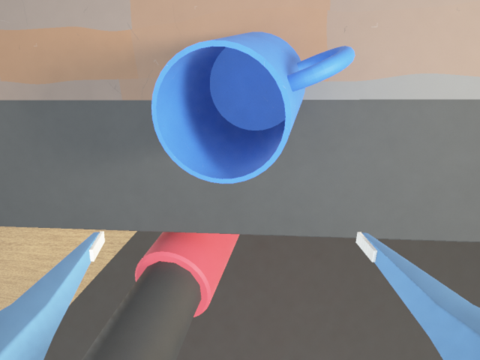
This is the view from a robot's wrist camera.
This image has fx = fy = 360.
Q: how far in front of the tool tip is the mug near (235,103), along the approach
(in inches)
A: 7.5
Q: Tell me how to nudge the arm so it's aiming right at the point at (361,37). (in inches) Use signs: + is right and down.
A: 4.1, -3.1
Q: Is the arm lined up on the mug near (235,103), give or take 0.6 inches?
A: No.
